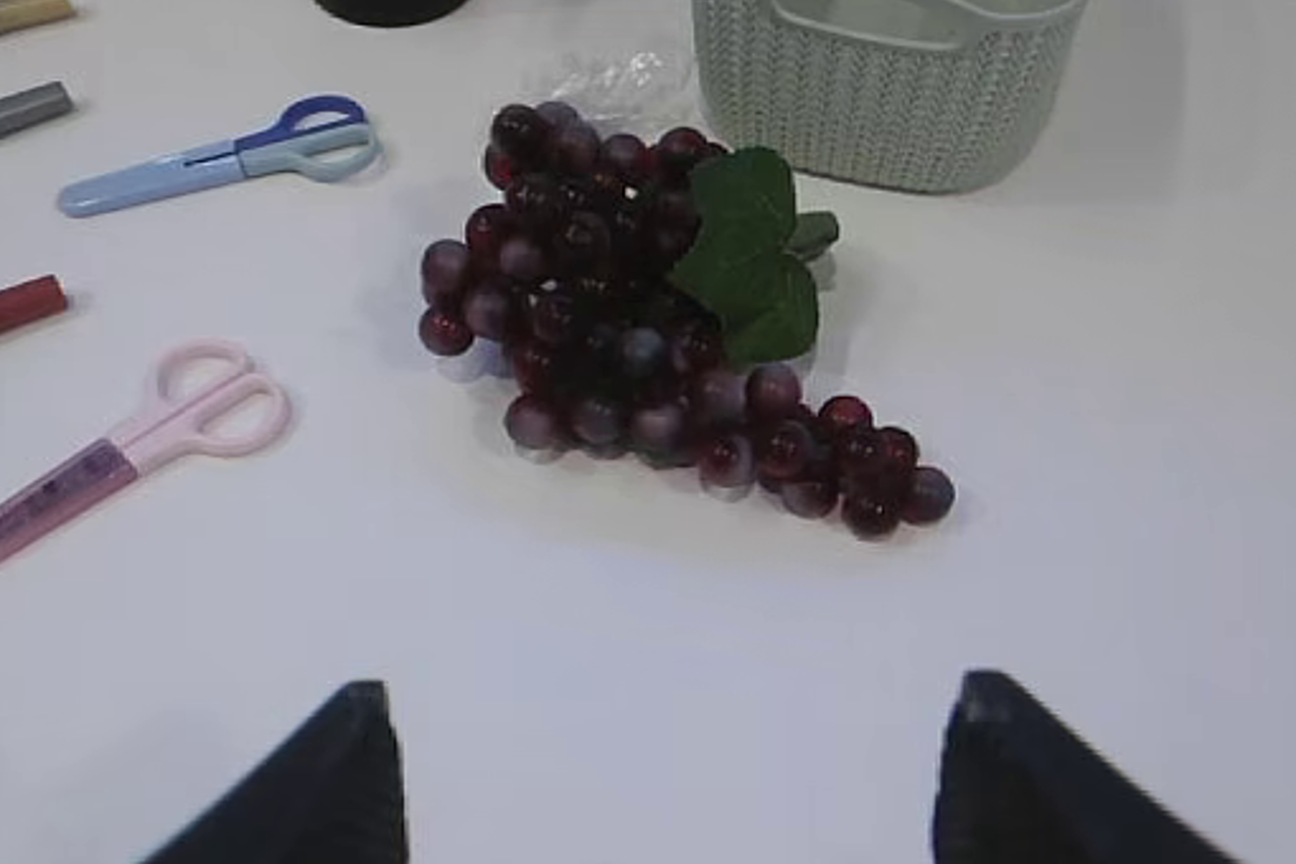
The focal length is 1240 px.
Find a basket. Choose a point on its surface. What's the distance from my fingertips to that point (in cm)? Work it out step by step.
Where the fingertips would meet: at (666, 711), depth ≈ 12.1 cm
Basket: at (816, 64), depth ≈ 46.5 cm
Forward = object depth - fingertip depth = 46.5 - 12.1 = 34.4 cm
Right of the fingertips ≈ 5.3 cm
Down from the fingertips ≈ -16.9 cm
Distance = sqrt(forward^2 + right^2 + down^2) = sqrt(34.4^2 + 5.3^2 + (-16.9)^2) = 38.7 cm
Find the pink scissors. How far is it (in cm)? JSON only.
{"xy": [168, 433], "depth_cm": 41.2}
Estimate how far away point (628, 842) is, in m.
0.339
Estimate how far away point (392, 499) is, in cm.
40.6
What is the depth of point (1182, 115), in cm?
54.7
